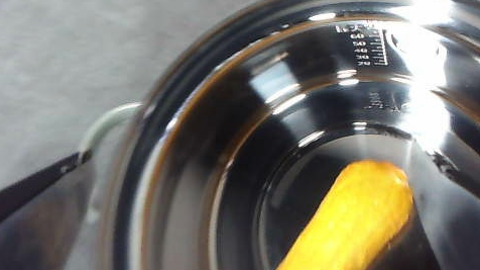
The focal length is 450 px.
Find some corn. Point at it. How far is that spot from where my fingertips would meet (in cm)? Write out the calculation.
Where the fingertips would meet: pixel (255, 161), depth ≈ 13.4 cm
Corn: pixel (353, 233), depth ≈ 23.3 cm
Forward = object depth - fingertip depth = 23.3 - 13.4 = 9.9 cm
Right of the fingertips ≈ 5.0 cm
Down from the fingertips ≈ 5.6 cm
Straight-line distance = √(forward² + right² + down²) = √(9.9² + 5.0² + 5.6²) = 12.4 cm
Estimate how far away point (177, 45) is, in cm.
43.6
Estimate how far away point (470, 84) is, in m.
0.233
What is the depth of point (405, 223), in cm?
25.0
